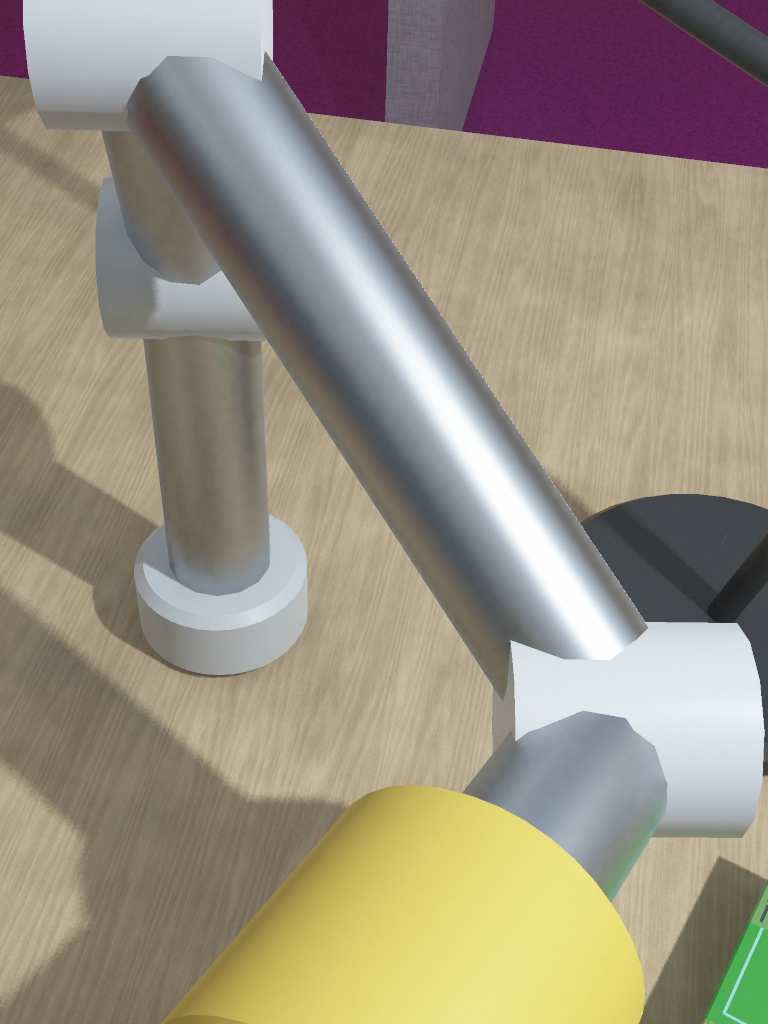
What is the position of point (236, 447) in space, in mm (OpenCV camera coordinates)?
(-52, -23, 500)

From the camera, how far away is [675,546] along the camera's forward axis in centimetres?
60.0

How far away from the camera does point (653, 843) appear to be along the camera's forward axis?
515mm

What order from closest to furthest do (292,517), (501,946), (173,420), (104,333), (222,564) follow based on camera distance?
(501,946)
(173,420)
(222,564)
(292,517)
(104,333)

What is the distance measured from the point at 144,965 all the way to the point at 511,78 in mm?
2478

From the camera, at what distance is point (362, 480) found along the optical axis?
0.350 meters

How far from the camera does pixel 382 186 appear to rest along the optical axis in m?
0.832

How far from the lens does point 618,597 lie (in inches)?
13.36

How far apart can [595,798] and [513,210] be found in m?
0.565

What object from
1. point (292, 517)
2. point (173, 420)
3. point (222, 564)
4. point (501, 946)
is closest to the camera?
point (501, 946)

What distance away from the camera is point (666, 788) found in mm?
323

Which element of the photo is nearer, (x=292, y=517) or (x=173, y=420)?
(x=173, y=420)

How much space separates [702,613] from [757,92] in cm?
237.3

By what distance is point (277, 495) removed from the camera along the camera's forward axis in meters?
0.641

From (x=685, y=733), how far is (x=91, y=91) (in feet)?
0.693

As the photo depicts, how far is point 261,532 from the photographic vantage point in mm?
541

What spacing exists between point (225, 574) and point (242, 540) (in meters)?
0.018

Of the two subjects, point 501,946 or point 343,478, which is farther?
point 343,478

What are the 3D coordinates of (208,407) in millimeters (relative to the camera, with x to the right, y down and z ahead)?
(-60, -36, 483)

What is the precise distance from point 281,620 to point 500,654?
22.9 centimetres

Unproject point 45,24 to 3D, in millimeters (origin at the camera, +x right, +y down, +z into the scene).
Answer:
(-81, -117, 339)

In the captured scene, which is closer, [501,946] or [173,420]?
[501,946]

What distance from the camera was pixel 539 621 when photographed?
33.0cm
